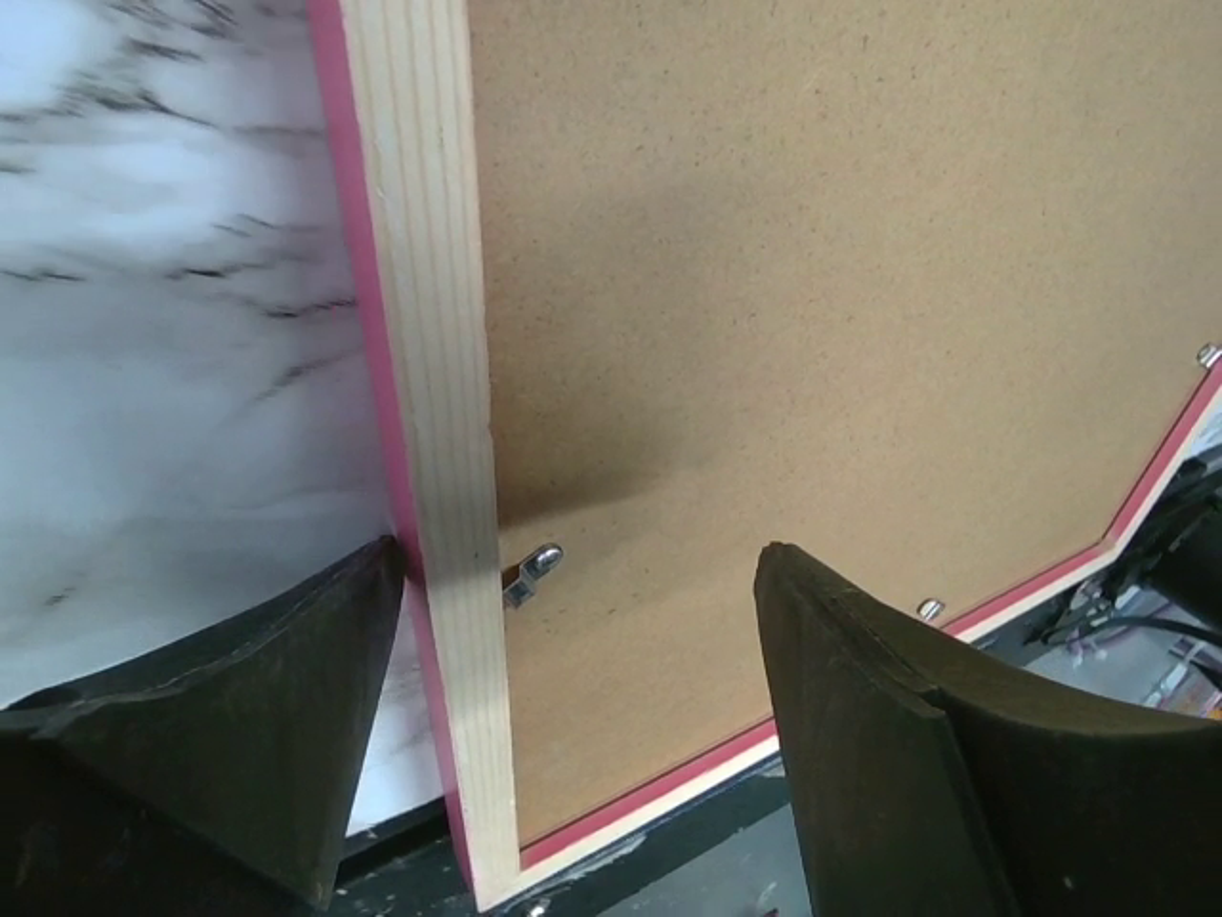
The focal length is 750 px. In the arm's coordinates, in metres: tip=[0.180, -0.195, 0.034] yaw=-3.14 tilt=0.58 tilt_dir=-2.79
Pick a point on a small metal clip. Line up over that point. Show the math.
Small metal clip: pixel (520, 581)
Spot straight below the gripper: (549, 518)
Error right in the image ≈ -0.008 m
Error up in the image ≈ -0.014 m
Image right, in the arm's axes = (cos(yaw), sin(yaw)) = (cos(-3.14), sin(-3.14)) = (-1.000, -0.002)
Image up, in the arm's axes = (-sin(yaw), cos(yaw)) = (0.002, -1.000)
Move = error right × image right + error up × image up = -0.008 × (-1.000, -0.002) + (-0.014) × (0.002, -1.000) = (0.008, 0.014) m
New position = tip + move = (0.180, -0.195) + (0.008, 0.014) = (0.188, -0.181) m
Distance to move = √(0.008² + 0.014²) = 0.016 m
Lined up before the move (within 0.02 m)? 0.016 < 0.02, so yes
